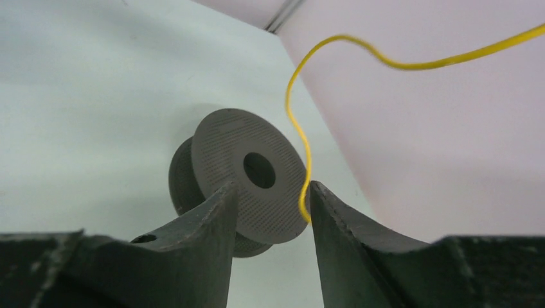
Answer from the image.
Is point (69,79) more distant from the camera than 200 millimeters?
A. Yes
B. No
A

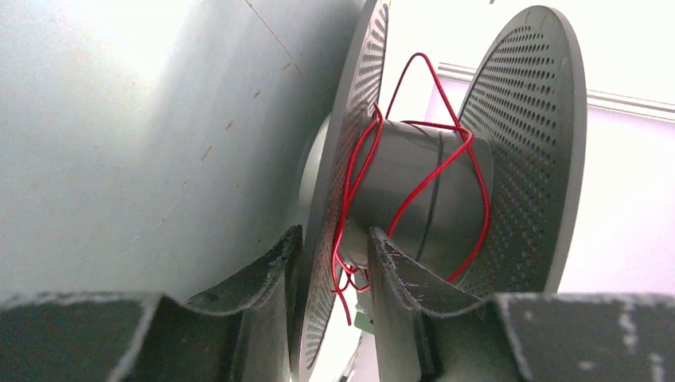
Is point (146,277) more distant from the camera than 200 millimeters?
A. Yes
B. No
B

